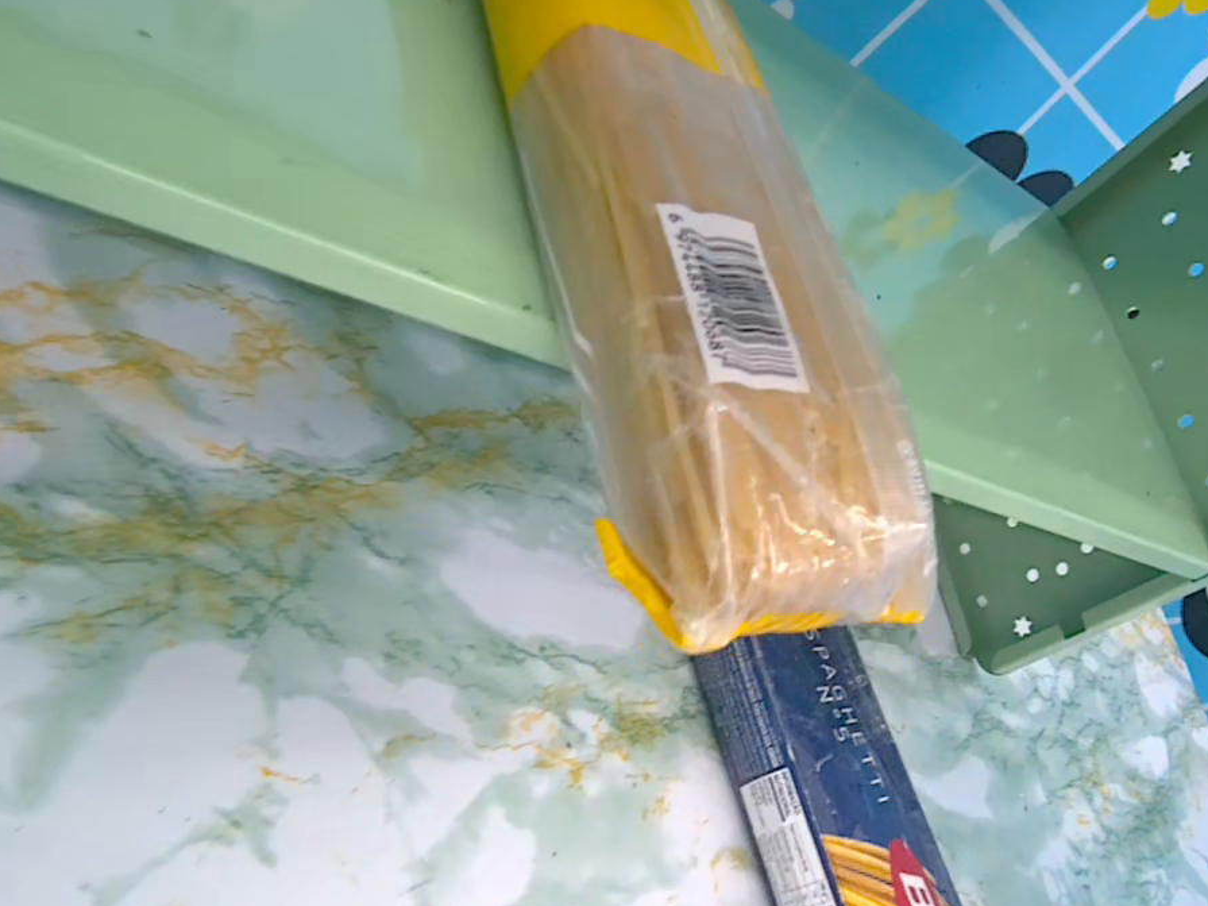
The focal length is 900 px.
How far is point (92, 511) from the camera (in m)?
0.249
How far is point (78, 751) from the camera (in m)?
0.224
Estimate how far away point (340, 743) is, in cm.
26.3
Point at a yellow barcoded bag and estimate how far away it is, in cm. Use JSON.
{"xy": [765, 527], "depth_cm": 16.1}
